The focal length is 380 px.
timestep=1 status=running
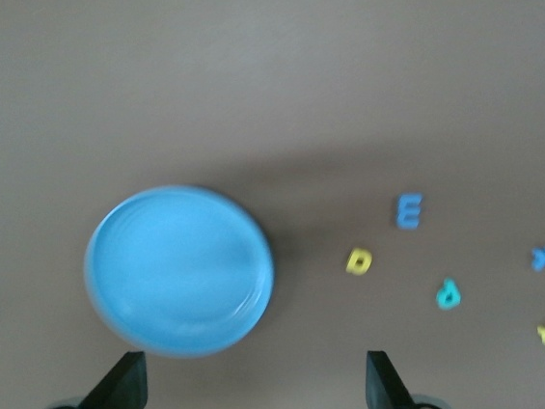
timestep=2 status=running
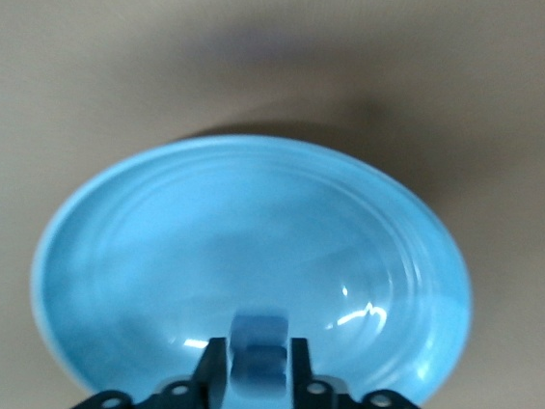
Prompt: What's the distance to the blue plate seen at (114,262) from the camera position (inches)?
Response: 7.0 inches

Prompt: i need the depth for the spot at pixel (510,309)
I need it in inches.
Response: 7.6 inches

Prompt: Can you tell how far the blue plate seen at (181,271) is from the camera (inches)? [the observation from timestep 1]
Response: 16.6 inches

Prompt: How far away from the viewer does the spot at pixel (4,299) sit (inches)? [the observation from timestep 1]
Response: 17.1 inches

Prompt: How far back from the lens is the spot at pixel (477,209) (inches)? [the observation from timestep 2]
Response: 6.6 inches

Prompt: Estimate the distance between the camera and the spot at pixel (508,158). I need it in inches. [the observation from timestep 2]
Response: 6.1 inches

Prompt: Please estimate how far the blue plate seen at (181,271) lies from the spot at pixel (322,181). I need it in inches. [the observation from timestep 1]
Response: 7.4 inches

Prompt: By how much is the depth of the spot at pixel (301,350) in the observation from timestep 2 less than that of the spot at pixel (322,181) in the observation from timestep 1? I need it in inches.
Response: 10.2 inches

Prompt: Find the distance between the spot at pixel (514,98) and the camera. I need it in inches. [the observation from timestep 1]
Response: 15.1 inches

